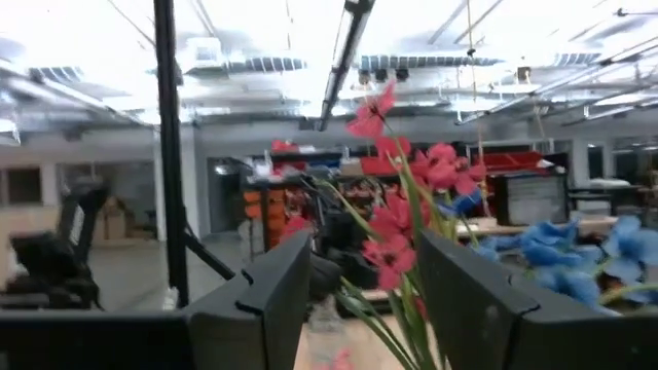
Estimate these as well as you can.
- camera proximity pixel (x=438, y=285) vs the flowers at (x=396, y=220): pixel (x=438, y=285)
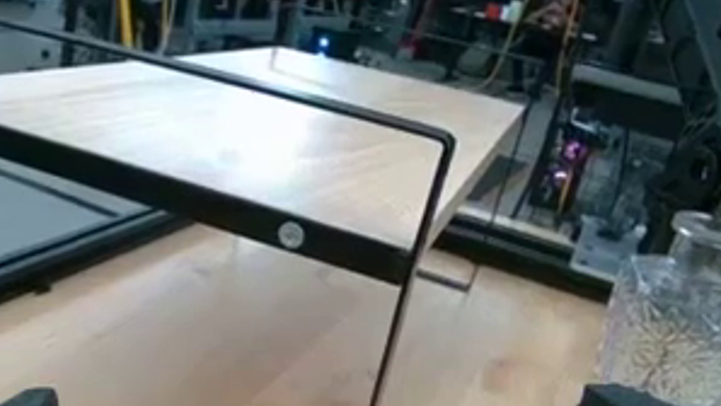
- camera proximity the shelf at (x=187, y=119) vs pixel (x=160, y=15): shelf at (x=187, y=119)
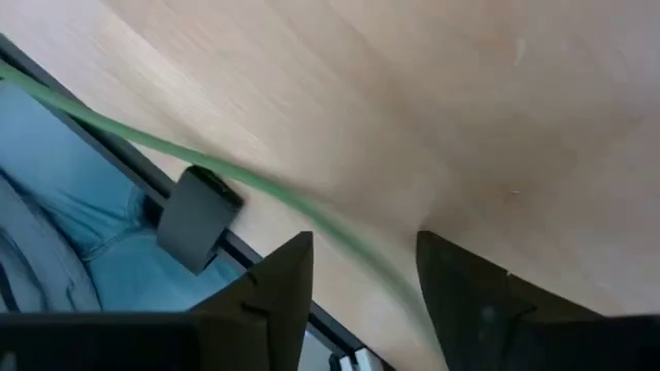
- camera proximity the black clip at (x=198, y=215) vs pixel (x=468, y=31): pixel (x=468, y=31)
